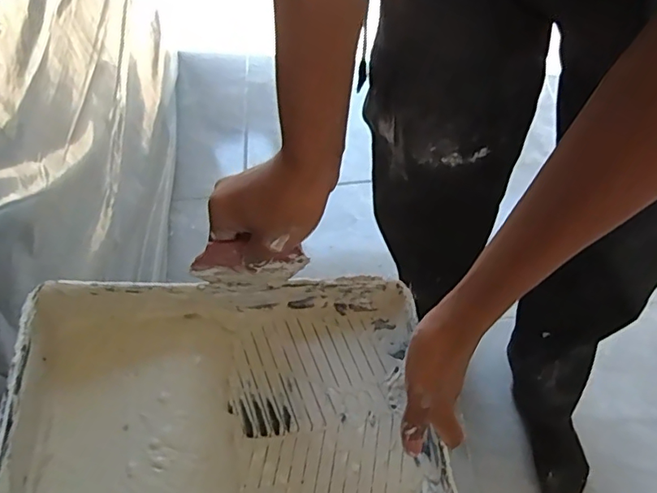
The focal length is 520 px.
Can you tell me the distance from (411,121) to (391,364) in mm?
262

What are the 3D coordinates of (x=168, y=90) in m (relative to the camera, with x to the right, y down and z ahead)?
(-0.383, -0.369, 1.316)

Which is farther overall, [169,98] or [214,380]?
[169,98]

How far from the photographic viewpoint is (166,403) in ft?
1.527

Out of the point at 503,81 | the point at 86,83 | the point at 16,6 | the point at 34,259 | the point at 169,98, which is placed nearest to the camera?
the point at 503,81

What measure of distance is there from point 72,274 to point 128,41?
629 mm

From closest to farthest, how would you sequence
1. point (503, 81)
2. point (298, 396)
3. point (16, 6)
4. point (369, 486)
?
point (369, 486) → point (298, 396) → point (503, 81) → point (16, 6)

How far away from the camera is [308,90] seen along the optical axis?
0.365 metres

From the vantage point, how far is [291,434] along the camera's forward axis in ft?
1.506

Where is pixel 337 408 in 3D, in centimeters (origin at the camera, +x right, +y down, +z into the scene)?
(0.9, 15.2, 47.4)

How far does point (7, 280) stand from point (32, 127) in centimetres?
21.5

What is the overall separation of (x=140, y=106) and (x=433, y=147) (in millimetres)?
725

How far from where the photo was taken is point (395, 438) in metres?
0.455

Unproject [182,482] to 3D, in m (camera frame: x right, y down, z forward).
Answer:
(-0.123, 0.198, 0.424)

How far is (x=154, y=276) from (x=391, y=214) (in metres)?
0.536

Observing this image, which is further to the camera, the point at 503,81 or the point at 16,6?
the point at 16,6

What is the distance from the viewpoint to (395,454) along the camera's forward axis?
1.469 ft

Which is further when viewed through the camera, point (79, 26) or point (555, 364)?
point (79, 26)

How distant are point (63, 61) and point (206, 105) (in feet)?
2.218

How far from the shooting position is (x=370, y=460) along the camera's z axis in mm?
445

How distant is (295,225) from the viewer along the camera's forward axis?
1.269ft

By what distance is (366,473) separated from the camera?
0.439m

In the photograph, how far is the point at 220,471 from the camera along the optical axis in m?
0.436
